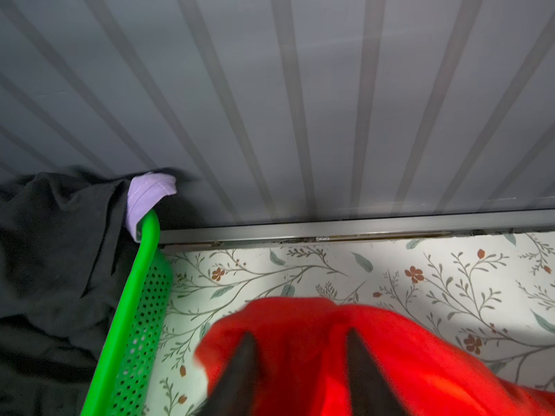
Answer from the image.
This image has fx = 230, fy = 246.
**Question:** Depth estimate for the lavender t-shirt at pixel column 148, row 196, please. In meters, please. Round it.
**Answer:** 0.23 meters, roughly.

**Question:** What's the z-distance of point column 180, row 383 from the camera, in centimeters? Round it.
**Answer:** Roughly 25 centimeters from the viewpoint.

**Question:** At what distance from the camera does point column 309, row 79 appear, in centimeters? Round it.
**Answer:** Roughly 18 centimeters from the viewpoint.

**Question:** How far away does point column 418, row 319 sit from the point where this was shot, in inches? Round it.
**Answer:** Looks like 9 inches.

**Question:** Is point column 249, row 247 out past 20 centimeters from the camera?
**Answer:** Yes

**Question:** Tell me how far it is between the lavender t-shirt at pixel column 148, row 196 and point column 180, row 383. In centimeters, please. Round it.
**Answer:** About 18 centimeters apart.

